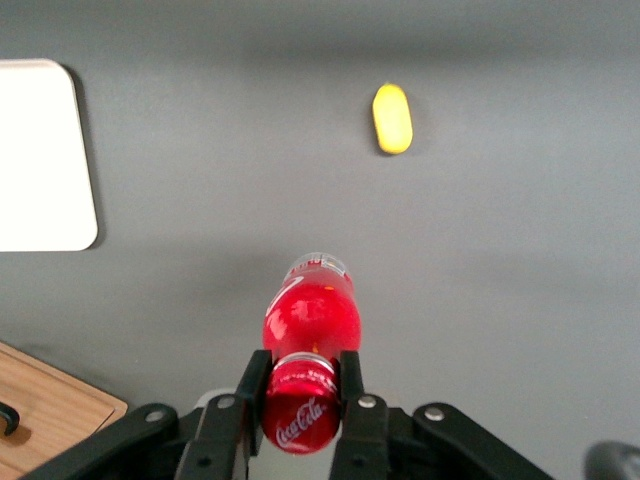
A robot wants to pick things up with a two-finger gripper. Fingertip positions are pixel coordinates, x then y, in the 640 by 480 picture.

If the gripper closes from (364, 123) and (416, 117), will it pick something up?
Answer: Yes

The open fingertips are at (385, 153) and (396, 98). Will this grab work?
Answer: No

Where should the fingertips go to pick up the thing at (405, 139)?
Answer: [[366, 126], [413, 115]]

